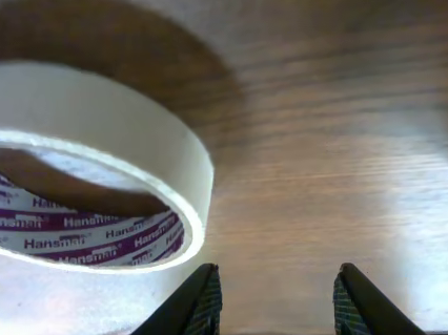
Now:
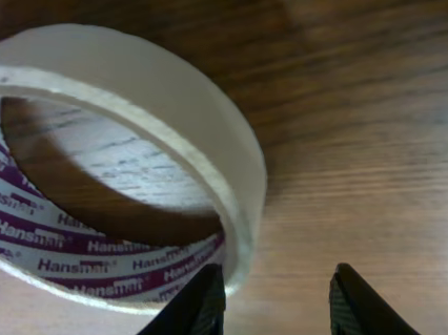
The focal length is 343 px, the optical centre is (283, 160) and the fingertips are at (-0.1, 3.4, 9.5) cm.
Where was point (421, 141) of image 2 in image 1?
[331, 145]
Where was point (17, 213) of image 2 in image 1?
out of view
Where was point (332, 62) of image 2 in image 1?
[258, 94]
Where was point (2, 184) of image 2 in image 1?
out of view
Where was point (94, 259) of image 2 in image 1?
[71, 234]
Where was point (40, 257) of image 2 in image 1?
[24, 238]
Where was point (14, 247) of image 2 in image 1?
[0, 233]
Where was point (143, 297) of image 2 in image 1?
[119, 262]
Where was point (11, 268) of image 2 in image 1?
[0, 250]
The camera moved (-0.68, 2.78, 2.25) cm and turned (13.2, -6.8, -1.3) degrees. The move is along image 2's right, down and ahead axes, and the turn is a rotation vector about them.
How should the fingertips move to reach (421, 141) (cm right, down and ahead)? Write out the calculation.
In image 1: (331, 145)
Lens distortion: small
Without the rotation = (331, 145) rotated by (-13.2, 6.8, 1.3) degrees = (374, 227)
Parallax in y = 227 - 141 = 86 px
Pixels from centre = 227 - 160 = 67 px
Depth = (focal length * move down - pixels from centre * move ahead) / parallax = (343 * 2.78 - 67 * 2.25) / 86 = (953.54 - 150.75) / 86 = 802.79 / 86 = 9.3 cm
Right of the camera = (x - centre x) * depth / focal length = (421 - 283) * 9.3 / 343 = 3.7 cm
Down from the camera = (y - centre y) * depth / focal length = (141 - 160) * 9.3 / 343 = -0.5 cm
From the fingertips = (right, down, depth) - fingertips = (3.7, -0.5, 9.3) - (-0.1, 3.4, 9.5) = (3.8, -3.9, -0.2) cm
Between the fingers? no
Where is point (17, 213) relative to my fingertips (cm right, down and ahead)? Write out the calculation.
In image 1: out of view, so can't triangulate
Depth by eye ≈ 11.0 cm
Right of the camera ≈ -8.7 cm
Down from the camera ≈ 1.7 cm
From the fingertips = (right, down, depth) - fingertips = (-8.7, 1.7, 11.0) - (-0.1, 3.4, 9.5) = (-8.6, -1.7, 1.5) cm
Between the fingers? no
